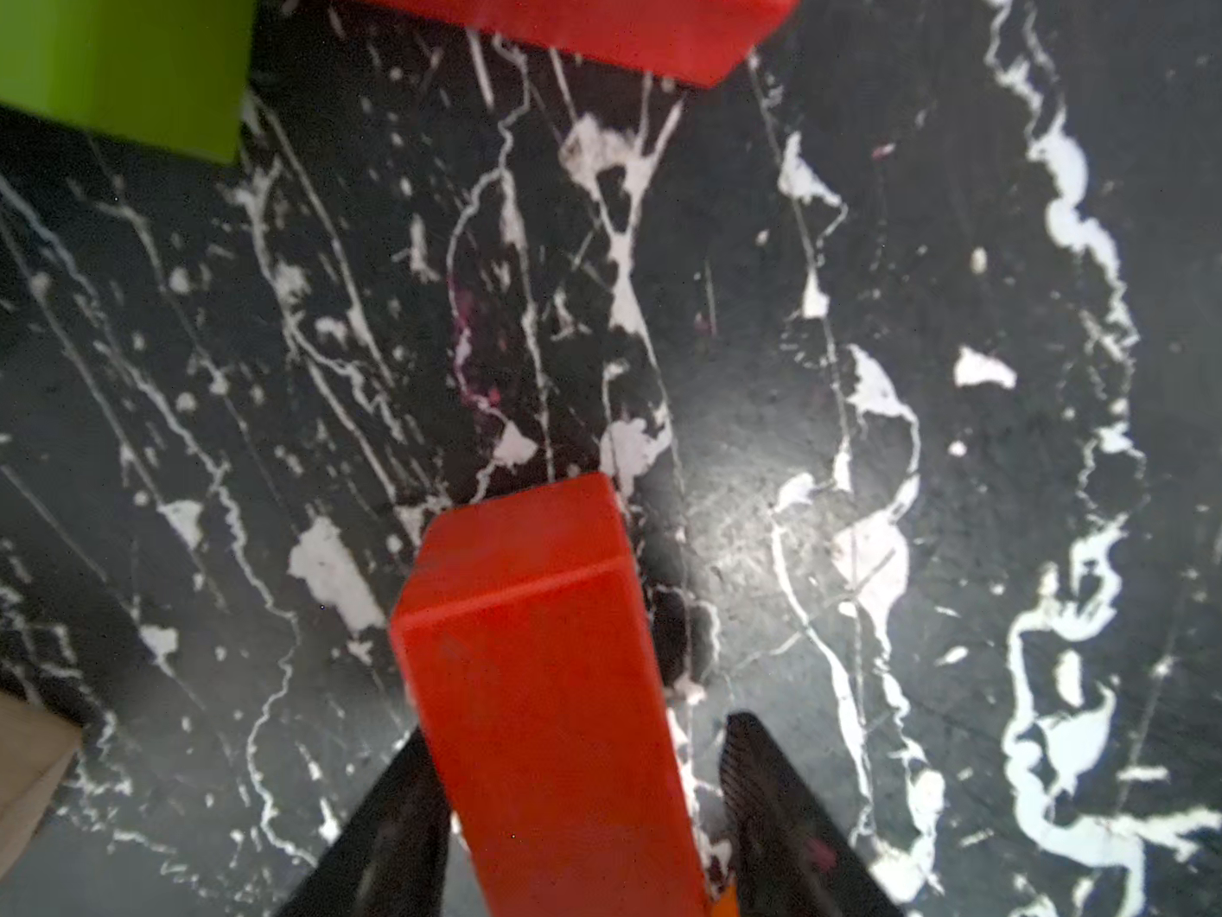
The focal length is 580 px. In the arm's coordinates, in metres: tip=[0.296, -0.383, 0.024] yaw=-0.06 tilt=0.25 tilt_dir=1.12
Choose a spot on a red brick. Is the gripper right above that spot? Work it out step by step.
Red brick: at (519, 596)
Where the gripper would land: (596, 750)
Error right in the image ≈ -0.010 m
Error up in the image ≈ 0.037 m
Image right, in the arm's axes = (cos(yaw), sin(yaw)) = (cos(-0.06), sin(-0.06)) = (0.998, -0.060)
Image up, in the arm's axes = (-sin(yaw), cos(yaw)) = (0.060, 0.998)
Move = error right × image right + error up × image up = -0.010 × (0.998, -0.060) + 0.037 × (0.060, 0.998) = (-0.008, 0.038) m
Goal = tip + move = (0.296, -0.383) + (-0.008, 0.038) = (0.288, -0.345) m
Length of the move = √((-0.008)² + 0.038²) = 0.039 m
Lined up (within 0.02 m)? 0.039 ≥ 0.02, so no
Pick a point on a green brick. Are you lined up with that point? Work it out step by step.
Green brick: at (51, 11)
Where the gripper would land: (596, 750)
Error right in the image ≈ -0.050 m
Error up in the image ≈ 0.091 m
Image right, in the arm's axes = (cos(yaw), sin(yaw)) = (cos(-0.06), sin(-0.06)) = (0.998, -0.060)
Image up, in the arm's axes = (-sin(yaw), cos(yaw)) = (0.060, 0.998)
Move = error right × image right + error up × image up = -0.050 × (0.998, -0.060) + 0.091 × (0.060, 0.998) = (-0.044, 0.094) m
Goal = tip + move = (0.296, -0.383) + (-0.044, 0.094) = (0.252, -0.289) m
Length of the move = √((-0.044)² + 0.094²) = 0.104 m
Lined up (within 0.02 m)? 0.104 ≥ 0.02, so no
